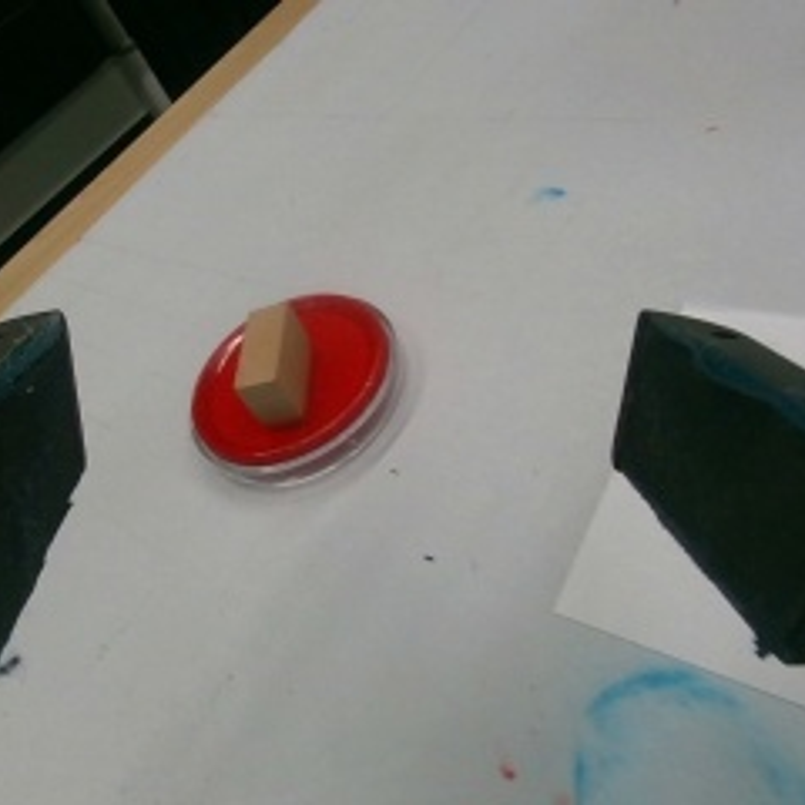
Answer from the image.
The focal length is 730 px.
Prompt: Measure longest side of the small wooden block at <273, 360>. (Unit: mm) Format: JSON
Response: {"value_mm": 39}

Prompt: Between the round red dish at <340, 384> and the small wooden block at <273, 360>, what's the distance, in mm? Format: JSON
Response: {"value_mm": 27}

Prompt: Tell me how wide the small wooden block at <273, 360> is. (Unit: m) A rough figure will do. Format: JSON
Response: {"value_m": 0.02}

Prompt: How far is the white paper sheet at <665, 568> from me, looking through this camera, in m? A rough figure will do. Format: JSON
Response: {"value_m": 0.18}

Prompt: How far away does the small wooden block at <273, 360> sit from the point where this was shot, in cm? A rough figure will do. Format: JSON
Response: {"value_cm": 23}

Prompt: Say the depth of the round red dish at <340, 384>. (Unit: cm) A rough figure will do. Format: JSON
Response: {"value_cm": 24}

